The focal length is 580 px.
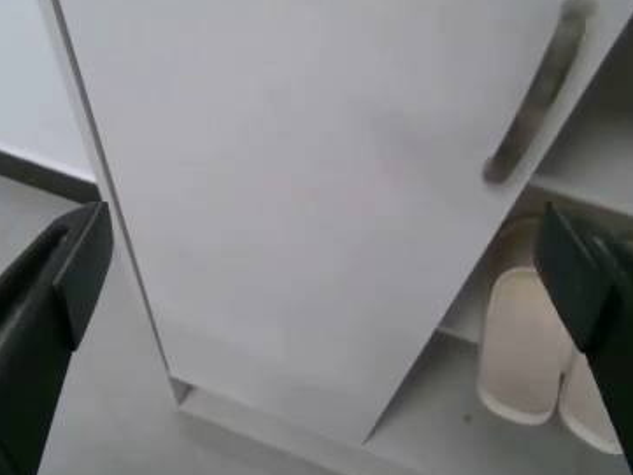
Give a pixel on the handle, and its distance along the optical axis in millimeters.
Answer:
(537,85), 256 millimeters

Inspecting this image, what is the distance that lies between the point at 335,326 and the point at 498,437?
0.37 m

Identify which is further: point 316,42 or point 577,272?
point 316,42

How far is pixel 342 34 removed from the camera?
275 millimetres

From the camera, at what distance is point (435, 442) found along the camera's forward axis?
0.73 metres

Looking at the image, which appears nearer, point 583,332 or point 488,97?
point 583,332

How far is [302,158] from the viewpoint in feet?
1.14

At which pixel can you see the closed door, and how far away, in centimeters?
[309, 144], 33.8 centimeters

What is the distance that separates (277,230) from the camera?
1.361 ft

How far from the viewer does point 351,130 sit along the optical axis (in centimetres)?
32.0

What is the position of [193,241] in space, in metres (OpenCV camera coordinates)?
(-0.100, 0.003, 0.460)

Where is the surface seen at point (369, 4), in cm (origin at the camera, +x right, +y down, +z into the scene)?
(2.3, -10.5, 26.0)

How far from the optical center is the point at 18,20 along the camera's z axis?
2.447 feet

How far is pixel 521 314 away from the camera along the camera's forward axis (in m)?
0.57

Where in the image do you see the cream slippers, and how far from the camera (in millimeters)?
[546, 339], 556 millimeters

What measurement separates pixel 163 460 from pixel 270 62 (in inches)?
27.84

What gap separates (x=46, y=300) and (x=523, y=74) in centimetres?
23.5

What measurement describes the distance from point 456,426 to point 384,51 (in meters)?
0.59

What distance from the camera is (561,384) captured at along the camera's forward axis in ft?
1.75

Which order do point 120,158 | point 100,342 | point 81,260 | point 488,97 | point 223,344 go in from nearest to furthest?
point 81,260 → point 488,97 → point 120,158 → point 223,344 → point 100,342
